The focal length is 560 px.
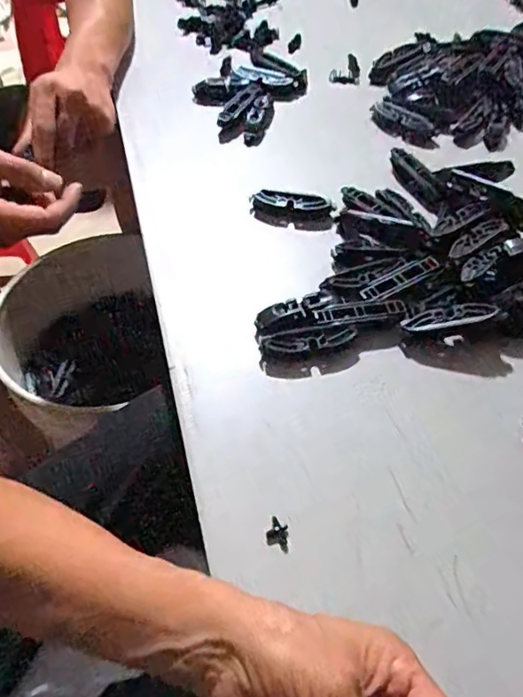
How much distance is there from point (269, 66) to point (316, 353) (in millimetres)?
426

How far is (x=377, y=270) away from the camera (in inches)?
18.92

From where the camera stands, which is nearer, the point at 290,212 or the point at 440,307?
the point at 440,307

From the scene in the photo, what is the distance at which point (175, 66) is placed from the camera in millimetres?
707

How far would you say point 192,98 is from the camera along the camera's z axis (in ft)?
2.210

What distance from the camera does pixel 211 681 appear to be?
0.870 ft

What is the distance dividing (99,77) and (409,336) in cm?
45.6

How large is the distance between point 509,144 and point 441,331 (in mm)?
307

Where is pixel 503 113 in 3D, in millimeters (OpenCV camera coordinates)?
(276, -269, 636)

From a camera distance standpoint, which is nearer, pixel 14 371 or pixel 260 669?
pixel 260 669

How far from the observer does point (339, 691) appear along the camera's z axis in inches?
9.55

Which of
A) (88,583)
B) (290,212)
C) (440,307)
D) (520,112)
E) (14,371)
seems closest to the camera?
(88,583)

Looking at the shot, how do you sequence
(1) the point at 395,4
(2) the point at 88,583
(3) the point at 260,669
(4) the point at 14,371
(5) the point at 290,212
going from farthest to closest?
(1) the point at 395,4 > (4) the point at 14,371 > (5) the point at 290,212 > (2) the point at 88,583 > (3) the point at 260,669

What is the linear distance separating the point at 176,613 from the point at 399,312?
0.285 meters

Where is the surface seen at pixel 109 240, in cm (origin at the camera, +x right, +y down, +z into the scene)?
(-22.0, -15.6, 80.7)

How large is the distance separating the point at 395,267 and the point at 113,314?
47.9 cm

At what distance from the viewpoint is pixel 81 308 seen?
821 millimetres

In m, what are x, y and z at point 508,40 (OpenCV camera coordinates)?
(0.315, -0.393, 0.711)

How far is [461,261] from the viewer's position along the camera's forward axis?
1.539ft

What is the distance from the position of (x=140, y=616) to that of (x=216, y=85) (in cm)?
59.7

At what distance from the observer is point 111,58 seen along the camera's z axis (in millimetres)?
663

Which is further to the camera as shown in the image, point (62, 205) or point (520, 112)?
point (520, 112)

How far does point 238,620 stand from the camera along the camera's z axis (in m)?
0.267
